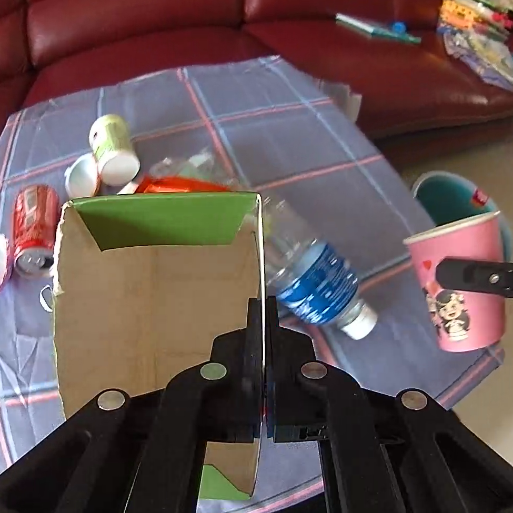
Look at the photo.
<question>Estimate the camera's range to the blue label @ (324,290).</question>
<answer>25.1 cm</answer>
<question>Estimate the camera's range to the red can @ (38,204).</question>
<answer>29.0 cm</answer>
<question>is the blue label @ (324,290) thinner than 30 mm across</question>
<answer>no</answer>
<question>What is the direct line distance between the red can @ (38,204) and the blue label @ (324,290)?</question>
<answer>30.1 cm</answer>
